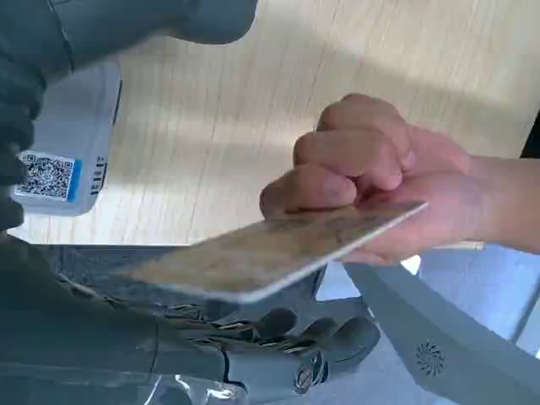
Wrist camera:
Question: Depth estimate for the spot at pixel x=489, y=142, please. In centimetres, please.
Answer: 41.1 centimetres

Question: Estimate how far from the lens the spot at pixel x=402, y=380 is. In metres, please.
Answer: 2.120 metres

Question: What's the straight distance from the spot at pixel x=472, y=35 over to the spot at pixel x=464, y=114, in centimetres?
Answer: 7.5 centimetres

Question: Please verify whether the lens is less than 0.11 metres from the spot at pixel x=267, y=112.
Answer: no

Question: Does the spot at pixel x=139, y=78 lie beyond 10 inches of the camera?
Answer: no

